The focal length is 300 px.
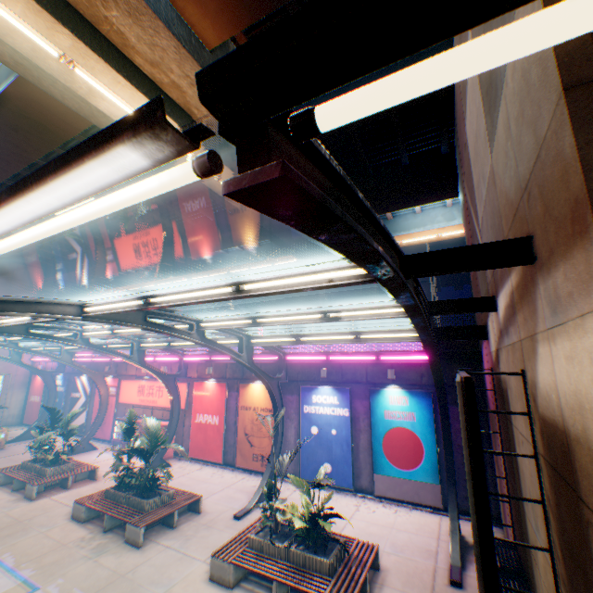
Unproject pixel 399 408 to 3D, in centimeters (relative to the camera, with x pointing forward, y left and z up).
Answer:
(1289, -449, -485)

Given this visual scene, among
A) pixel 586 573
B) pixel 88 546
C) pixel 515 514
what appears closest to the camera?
pixel 586 573

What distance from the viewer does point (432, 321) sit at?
827 centimetres

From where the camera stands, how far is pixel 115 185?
1441 millimetres

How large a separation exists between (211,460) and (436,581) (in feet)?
41.1

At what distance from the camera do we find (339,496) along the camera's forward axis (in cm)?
1303

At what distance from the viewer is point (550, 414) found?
318cm

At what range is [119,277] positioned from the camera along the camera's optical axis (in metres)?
33.2

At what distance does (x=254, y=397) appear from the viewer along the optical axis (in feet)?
53.9

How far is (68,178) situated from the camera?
4.54 ft

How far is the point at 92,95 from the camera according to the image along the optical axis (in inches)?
303

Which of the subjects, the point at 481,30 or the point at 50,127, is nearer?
the point at 481,30

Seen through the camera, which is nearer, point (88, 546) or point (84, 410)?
point (88, 546)

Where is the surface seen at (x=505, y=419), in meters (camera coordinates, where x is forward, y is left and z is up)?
(6.68, -4.71, -2.77)

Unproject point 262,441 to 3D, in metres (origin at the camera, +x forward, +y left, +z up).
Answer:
(15.65, 1.78, -7.65)

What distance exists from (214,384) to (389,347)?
10.6m

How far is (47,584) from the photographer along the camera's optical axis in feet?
25.5

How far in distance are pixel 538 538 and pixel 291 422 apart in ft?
38.7

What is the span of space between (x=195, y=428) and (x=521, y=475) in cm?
1682

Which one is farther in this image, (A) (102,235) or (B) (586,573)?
(A) (102,235)

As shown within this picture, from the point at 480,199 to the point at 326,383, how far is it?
1071cm

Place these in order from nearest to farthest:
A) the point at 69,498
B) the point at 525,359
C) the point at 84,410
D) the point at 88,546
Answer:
the point at 525,359, the point at 88,546, the point at 69,498, the point at 84,410

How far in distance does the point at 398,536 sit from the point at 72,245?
2937cm
